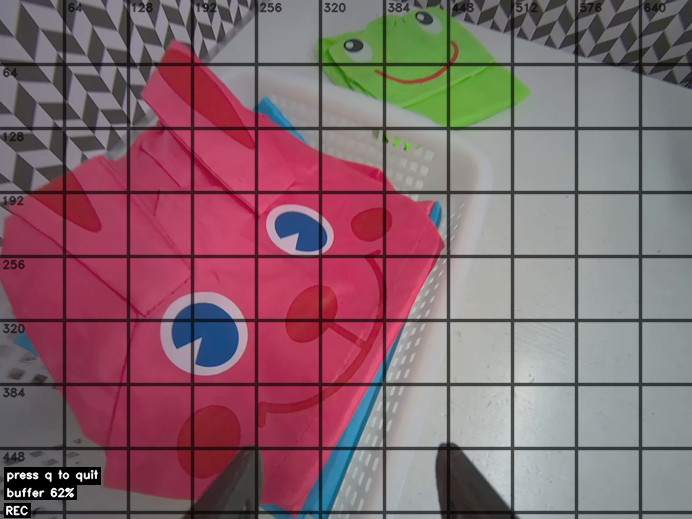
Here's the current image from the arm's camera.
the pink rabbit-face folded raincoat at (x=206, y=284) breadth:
22.5 centimeters
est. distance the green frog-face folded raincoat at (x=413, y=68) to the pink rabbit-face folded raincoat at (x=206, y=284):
39.5 centimeters
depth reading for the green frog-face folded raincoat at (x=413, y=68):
40.3 centimeters
